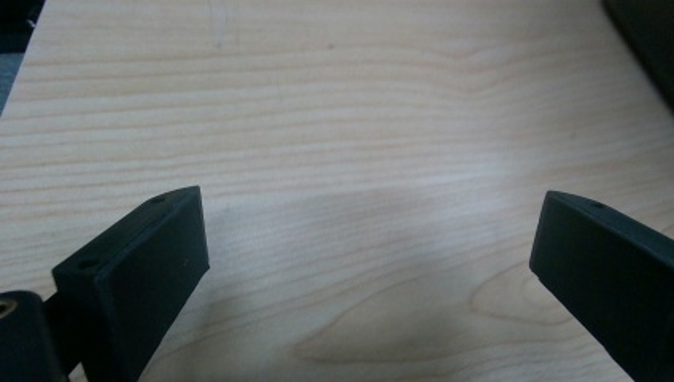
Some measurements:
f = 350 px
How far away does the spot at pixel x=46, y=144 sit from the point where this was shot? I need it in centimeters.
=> That's 12.8 centimeters.
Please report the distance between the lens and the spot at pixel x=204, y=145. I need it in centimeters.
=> The depth is 13.6 centimeters.
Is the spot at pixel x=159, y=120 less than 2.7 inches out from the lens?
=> no
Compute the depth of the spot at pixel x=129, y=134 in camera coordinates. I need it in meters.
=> 0.135 meters or so.
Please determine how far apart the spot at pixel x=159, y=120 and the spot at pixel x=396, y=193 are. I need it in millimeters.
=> ~100 millimeters
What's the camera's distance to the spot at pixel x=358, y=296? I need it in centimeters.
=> Somewhere near 11.2 centimeters.
